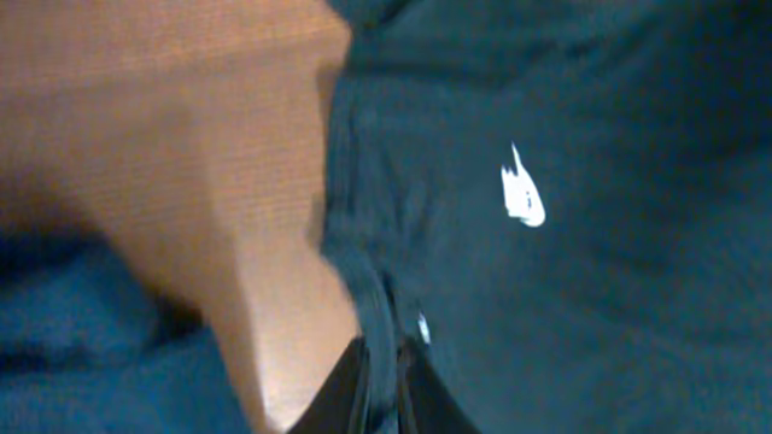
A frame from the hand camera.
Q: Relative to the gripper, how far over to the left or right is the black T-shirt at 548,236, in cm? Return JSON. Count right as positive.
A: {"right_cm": 11.0}
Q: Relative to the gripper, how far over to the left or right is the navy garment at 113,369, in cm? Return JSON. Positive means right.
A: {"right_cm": -14.0}
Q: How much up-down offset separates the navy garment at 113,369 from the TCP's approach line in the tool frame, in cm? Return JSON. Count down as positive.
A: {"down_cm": 8.6}
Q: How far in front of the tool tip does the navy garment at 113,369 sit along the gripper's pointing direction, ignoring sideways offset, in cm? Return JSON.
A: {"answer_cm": 7.3}
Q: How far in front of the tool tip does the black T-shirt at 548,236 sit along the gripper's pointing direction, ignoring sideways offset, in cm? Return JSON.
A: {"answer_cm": 16.2}
